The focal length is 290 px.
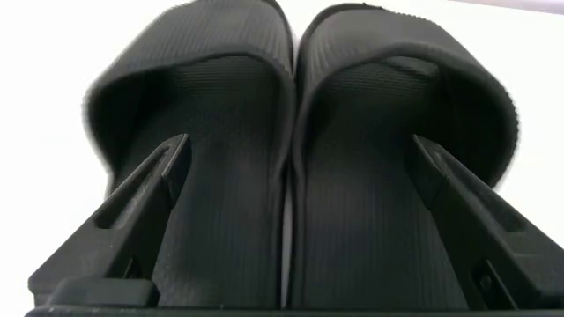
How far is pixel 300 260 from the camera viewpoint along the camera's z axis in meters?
0.140

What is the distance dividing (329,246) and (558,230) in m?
0.141

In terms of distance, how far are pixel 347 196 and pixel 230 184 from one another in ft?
0.205

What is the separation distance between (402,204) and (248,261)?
3.31 inches

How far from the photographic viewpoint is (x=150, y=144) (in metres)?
0.157

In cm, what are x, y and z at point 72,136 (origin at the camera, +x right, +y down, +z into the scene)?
(-14.5, -1.4, 19.9)

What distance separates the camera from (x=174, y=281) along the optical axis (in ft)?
0.451

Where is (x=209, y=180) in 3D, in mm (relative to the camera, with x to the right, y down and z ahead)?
(-38, 13, 154)

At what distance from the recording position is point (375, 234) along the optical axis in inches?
5.68

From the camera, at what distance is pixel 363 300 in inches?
5.15

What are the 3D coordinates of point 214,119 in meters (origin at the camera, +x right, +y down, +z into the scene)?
(-0.038, -0.021, 0.165)

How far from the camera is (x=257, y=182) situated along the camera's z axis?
0.154 metres

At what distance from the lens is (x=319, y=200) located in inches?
5.99

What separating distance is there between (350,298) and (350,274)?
0.034 feet

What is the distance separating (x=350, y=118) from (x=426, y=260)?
8.4 cm

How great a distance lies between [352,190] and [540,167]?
14.2 centimetres

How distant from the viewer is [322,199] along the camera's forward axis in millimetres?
152

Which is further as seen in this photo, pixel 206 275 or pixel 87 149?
pixel 87 149

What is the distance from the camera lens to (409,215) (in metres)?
0.148
